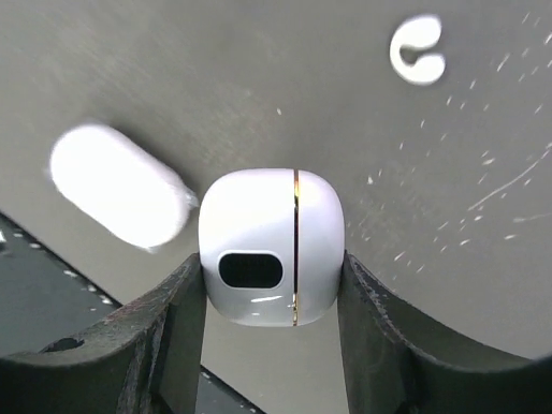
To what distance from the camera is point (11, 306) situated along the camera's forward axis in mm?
227

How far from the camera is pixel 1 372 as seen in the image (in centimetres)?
4.0

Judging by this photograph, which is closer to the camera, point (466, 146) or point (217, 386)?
point (466, 146)

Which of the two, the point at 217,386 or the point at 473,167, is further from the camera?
the point at 217,386

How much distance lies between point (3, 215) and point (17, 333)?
0.213 ft

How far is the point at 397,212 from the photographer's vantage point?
20.7 centimetres

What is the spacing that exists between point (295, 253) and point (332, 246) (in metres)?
0.01

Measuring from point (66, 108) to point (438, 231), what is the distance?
0.19 meters

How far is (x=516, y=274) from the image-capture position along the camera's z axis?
0.686 feet

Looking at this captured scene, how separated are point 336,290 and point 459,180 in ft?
0.35

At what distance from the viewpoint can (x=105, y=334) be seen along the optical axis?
80 mm

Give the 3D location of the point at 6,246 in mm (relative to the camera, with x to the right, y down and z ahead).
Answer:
(-141, 20, 221)

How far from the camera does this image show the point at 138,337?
7.7cm

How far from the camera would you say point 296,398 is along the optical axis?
0.23m

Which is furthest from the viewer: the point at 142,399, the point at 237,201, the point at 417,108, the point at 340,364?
the point at 340,364

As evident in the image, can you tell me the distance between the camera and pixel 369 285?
109 millimetres

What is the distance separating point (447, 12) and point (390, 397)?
0.575 ft

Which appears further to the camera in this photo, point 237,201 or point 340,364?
point 340,364

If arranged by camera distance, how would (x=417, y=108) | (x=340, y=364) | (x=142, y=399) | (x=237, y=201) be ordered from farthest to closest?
(x=340, y=364) > (x=417, y=108) > (x=237, y=201) > (x=142, y=399)

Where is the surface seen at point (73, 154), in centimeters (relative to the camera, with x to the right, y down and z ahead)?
(-9.0, -2.3, 18.9)

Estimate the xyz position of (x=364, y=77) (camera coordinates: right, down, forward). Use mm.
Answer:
(41, -60, 195)

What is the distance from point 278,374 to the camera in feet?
0.75

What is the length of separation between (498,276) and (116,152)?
0.20 meters
